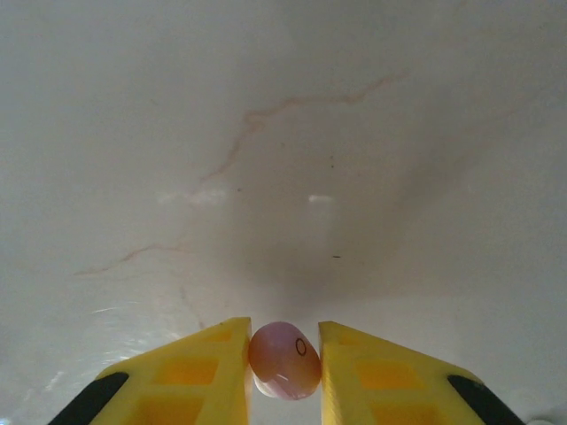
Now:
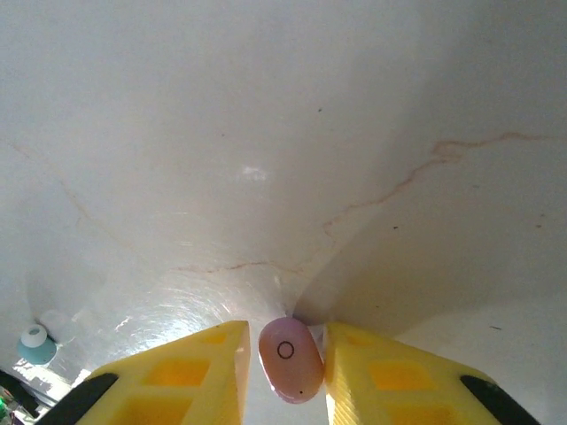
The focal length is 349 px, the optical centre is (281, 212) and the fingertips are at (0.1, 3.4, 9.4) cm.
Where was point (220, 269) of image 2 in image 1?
[113, 264]
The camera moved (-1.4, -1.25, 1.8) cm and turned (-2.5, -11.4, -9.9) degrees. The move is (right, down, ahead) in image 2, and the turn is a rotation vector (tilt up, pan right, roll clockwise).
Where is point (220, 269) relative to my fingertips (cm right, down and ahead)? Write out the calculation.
Same point in image 1: (113, 264)
Lens distortion: small
Without the rotation = (113, 264) rotated by (2.5, 11.4, 9.9) degrees = (188, 224)
Disparity in y = 224 - 269 = -45 px
Pixels from centre = 224 - 212 = 12 px
Depth = (focal length * move down - pixels from centre * move ahead) / disparity = (349 * (-1.25) - 12 * 1.8) / (-45) = (-436.25 - 21.6) / (-45) = -457.85 / (-45) = 10.2 cm
Right of the camera = (x - centre x) * depth / focal length = (220 - 281) * 10.2 / 349 = -1.8 cm
Down from the camera = (y - centre y) * depth / focal length = (269 - 212) * 10.2 / 349 = 1.7 cm
Offset = (right, down, depth) - fingertips = (-1.8, 1.7, 10.2) - (0.1, 3.4, 9.4) = (-1.9, -1.7, 0.8) cm
Would closing now pinch that exact spot? maybe
